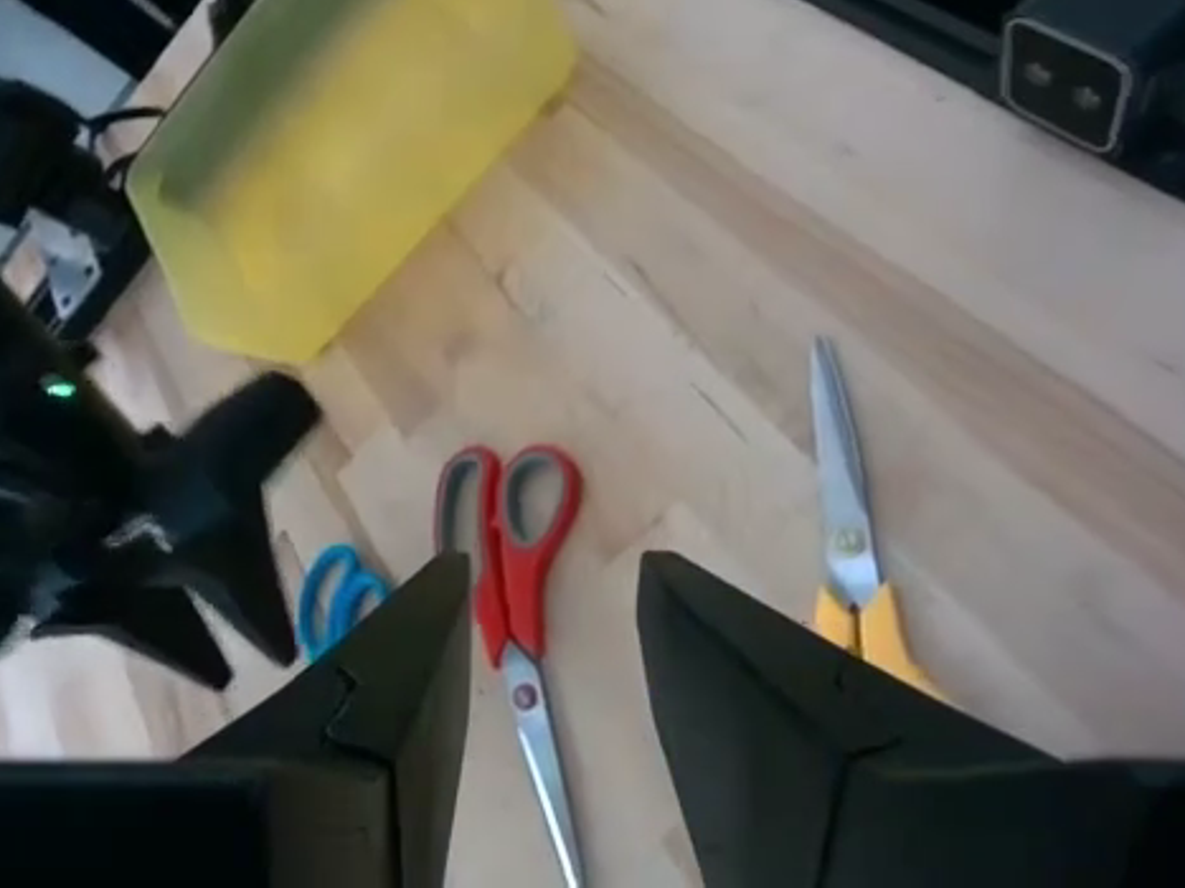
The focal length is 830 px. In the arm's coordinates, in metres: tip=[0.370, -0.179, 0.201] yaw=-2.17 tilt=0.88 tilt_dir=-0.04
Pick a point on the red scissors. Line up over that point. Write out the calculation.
Red scissors: at (513, 549)
Spot straight below the gripper: (857, 682)
Offset right in the image ~ -0.130 m
Offset up in the image ~ 0.063 m
Image right, in the arm's axes = (cos(yaw), sin(yaw)) = (cos(-2.17), sin(-2.17)) = (-0.564, -0.826)
Image up, in the arm's axes = (-sin(yaw), cos(yaw)) = (0.826, -0.564)
Move = offset right * image right + offset up * image up = -0.130 * (-0.564, -0.826) + 0.063 * (0.826, -0.564) = (0.125, 0.072) m
New position = tip + move = (0.370, -0.179) + (0.125, 0.072) = (0.495, -0.107) m
Distance to move = sqrt(0.125**2 + 0.072**2) = 0.144 m
Lined up to begin with (within 0.02 m)? 0.144 >= 0.02, so no
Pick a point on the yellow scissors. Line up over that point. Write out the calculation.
Yellow scissors: at (858, 607)
Spot straight below the gripper: (857, 682)
Offset right in the image ~ 0.005 m
Offset up in the image ~ 0.024 m
Image right, in the arm's axes = (cos(yaw), sin(yaw)) = (cos(-2.17), sin(-2.17)) = (-0.564, -0.826)
Image up, in the arm's axes = (-sin(yaw), cos(yaw)) = (0.826, -0.564)
Move = offset right * image right + offset up * image up = 0.005 * (-0.564, -0.826) + 0.024 * (0.826, -0.564) = (0.017, -0.018) m
New position = tip + move = (0.370, -0.179) + (0.017, -0.018) = (0.387, -0.197) m
Distance to move = sqrt(0.017**2 + (-0.018)**2) = 0.025 m
Lined up to begin with (within 0.02 m)? 0.025 >= 0.02, so no
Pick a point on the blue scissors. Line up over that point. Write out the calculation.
Blue scissors: at (361, 584)
Spot straight below the gripper: (857, 682)
Offset right in the image ~ -0.220 m
Offset up in the image ~ 0.057 m
Image right, in the arm's axes = (cos(yaw), sin(yaw)) = (cos(-2.17), sin(-2.17)) = (-0.564, -0.826)
Image up, in the arm's axes = (-sin(yaw), cos(yaw)) = (0.826, -0.564)
Move = offset right * image right + offset up * image up = -0.220 * (-0.564, -0.826) + 0.057 * (0.826, -0.564) = (0.171, 0.150) m
New position = tip + move = (0.370, -0.179) + (0.171, 0.150) = (0.541, -0.029) m
Distance to move = sqrt(0.171**2 + 0.150**2) = 0.227 m
Lined up to begin with (within 0.02 m)? 0.227 >= 0.02, so no
